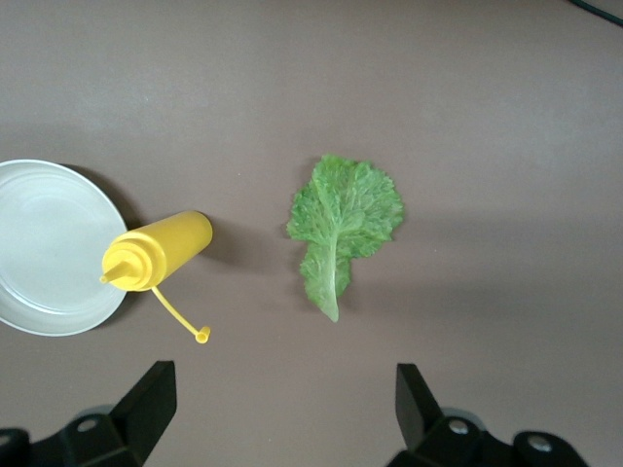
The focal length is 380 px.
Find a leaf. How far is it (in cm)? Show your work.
Position in the image: (347, 211)
Opposite edges: (304, 276), (375, 168)
Apparent size = sqrt((375 - 304)^2 + (276 - 168)^2) = 129 px
Physical size: about 13.9 cm
Depth = focal length * physical size / apparent size = 380 * 13.9 / 129 = 40.9 cm
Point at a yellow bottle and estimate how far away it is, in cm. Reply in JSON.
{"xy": [148, 253], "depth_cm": 27.9}
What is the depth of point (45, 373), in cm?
46.6
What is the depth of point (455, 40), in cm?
38.1
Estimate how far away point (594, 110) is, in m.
0.393
